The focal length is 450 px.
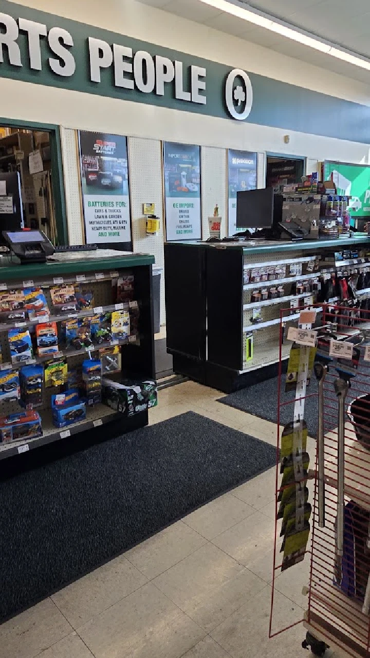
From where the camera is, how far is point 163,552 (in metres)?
2.12

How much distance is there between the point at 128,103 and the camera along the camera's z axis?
17.5 feet

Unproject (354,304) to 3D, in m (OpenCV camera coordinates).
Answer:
(1.79, -0.26, 4.80)

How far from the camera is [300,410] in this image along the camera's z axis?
136 centimetres

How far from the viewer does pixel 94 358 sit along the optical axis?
123 inches

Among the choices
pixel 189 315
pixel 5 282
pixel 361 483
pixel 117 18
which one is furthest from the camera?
pixel 117 18

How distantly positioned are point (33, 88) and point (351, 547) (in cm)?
481

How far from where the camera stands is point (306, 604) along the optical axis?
5.83ft

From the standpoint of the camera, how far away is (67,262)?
261 cm

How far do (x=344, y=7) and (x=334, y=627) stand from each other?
669 centimetres

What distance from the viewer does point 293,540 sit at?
1455 mm

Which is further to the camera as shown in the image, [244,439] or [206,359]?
[206,359]

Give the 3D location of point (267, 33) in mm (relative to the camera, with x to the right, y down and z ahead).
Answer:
(1155, -4115, 6324)

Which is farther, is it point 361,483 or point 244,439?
point 244,439

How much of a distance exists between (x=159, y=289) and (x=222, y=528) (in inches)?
154

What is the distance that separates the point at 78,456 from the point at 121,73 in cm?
432

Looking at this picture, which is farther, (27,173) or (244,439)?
(27,173)

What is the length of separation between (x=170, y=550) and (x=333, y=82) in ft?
28.7

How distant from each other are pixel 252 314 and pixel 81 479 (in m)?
1.96

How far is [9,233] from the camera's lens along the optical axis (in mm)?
2531

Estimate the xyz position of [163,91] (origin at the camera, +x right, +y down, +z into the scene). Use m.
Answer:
(-0.26, -2.93, 5.61)

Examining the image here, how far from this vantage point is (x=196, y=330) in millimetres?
4094

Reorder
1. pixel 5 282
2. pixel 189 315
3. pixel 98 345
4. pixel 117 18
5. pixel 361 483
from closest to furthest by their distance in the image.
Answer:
1. pixel 361 483
2. pixel 5 282
3. pixel 98 345
4. pixel 189 315
5. pixel 117 18
